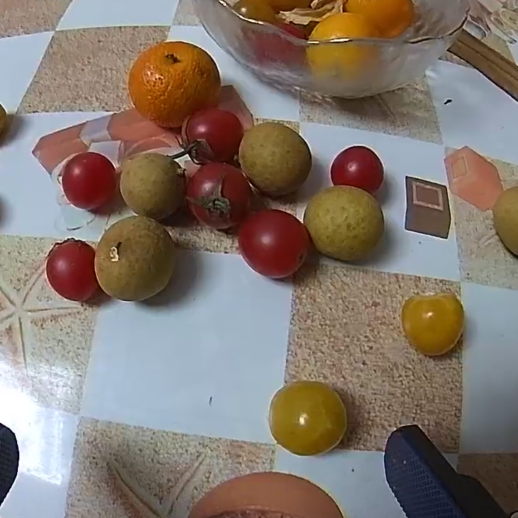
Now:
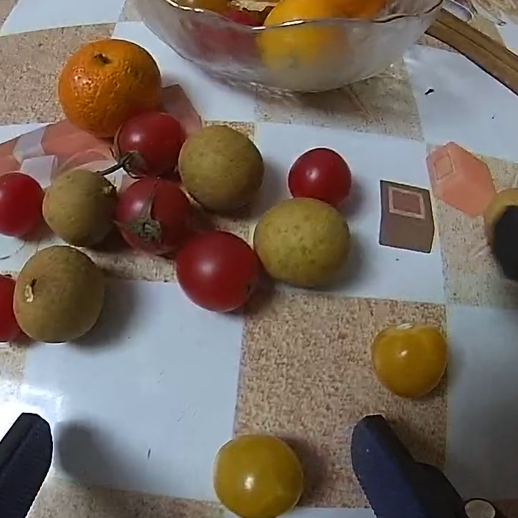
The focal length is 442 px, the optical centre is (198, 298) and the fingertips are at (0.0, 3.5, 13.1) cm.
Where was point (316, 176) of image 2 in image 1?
[355, 169]
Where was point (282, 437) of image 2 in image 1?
[327, 385]
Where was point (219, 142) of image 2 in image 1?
[277, 136]
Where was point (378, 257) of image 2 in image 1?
[404, 240]
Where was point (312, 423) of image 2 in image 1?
[351, 376]
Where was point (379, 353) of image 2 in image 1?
[408, 317]
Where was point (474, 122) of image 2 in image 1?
[486, 130]
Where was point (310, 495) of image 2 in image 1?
[349, 438]
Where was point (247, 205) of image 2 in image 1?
[295, 191]
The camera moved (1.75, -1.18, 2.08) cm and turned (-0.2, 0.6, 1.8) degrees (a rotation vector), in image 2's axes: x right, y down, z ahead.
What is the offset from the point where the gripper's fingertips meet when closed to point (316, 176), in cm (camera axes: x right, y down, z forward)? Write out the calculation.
Same point in image 1: (355, 169)
Lens distortion: too large to triangulate
Depth ≈ 12.5 cm
Right of the camera ≈ 3.5 cm
Down from the camera ≈ -3.7 cm
Offset = (right, down, depth) - fingertips = (3.5, -3.7, 12.5) - (0.0, 3.5, 13.1) = (3.5, -7.2, -0.6) cm
Is that point where the fingertips would close? no
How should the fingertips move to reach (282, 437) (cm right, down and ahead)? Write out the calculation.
Same point in image 1: (327, 385)
Lens distortion: small
Corrected for the turn = (327, 385) rotated by (0.2, -0.6, -1.8) degrees = (325, 379)
Shift in y = 379 - 437 = -58 px
Pixels from centre = 379 - 298 = 81 px
Depth = (focal length * move down - pixels from centre * move ahead) / shift = (442 * (-1.18) - 81 * 2.08) / (-58) = (-521.56 - 168.48) / (-58) = -690.04 / (-58) = 11.9 cm
Right of the camera ≈ 2.4 cm
Down from the camera ≈ 3.9 cm
Offset = (right, down, depth) - fingertips = (2.4, 3.9, 11.9) - (0.0, 3.5, 13.1) = (2.4, 0.4, -1.2) cm
Is that point where the fingertips would close? maybe
